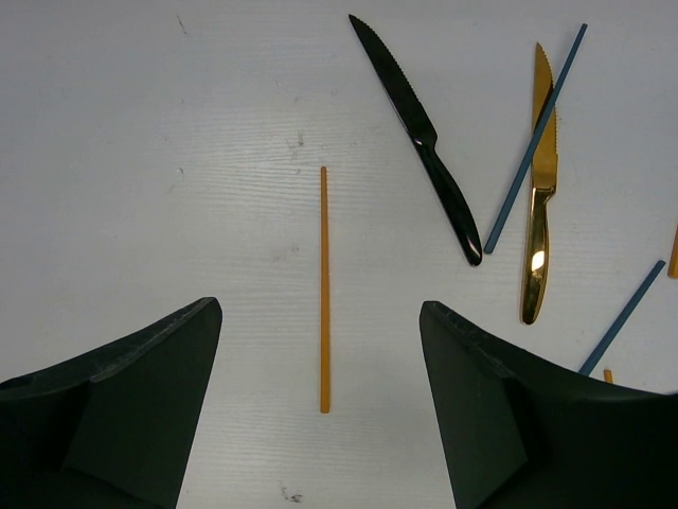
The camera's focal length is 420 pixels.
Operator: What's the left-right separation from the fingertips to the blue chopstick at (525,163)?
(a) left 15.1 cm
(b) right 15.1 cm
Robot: b
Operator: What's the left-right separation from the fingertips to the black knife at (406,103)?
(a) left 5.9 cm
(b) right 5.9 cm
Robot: b
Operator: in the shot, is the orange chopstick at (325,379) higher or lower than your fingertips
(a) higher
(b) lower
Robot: b
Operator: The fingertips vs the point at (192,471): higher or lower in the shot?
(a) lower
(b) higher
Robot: b
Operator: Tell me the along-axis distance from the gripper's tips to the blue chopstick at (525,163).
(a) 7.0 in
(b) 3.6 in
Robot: a
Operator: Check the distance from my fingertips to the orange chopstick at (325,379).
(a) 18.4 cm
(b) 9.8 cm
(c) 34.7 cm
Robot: a
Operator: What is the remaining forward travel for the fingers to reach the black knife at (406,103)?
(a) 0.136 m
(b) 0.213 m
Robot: b
